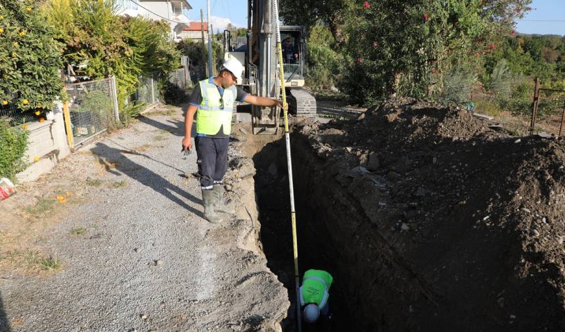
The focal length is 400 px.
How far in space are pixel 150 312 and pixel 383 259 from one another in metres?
2.79

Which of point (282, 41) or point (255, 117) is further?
point (282, 41)

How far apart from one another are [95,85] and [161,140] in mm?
2123

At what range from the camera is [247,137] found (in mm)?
9711

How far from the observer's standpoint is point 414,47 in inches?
454

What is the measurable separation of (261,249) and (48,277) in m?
2.73

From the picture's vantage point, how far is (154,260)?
4.43 meters

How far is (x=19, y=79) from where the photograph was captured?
645 cm

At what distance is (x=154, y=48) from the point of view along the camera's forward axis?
512 inches

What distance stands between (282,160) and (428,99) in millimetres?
5569

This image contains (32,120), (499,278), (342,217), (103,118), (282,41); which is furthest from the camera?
(282,41)

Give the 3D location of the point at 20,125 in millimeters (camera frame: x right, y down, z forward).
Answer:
(-4369, -678, 6590)

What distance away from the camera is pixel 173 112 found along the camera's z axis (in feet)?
49.7

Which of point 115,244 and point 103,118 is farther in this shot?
point 103,118

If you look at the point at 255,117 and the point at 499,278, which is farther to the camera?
the point at 255,117

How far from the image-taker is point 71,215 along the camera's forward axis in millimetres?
5559

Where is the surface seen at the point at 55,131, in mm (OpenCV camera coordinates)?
(-4430, -667, 7727)

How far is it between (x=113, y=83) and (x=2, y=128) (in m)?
5.47

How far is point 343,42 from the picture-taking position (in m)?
24.7

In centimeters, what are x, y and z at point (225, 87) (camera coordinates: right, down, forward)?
(-71, -98, 491)

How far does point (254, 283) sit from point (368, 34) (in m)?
10.5

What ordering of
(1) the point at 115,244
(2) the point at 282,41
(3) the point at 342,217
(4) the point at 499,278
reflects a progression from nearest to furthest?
(4) the point at 499,278 < (1) the point at 115,244 < (3) the point at 342,217 < (2) the point at 282,41

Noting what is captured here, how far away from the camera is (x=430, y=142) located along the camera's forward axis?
6551 mm
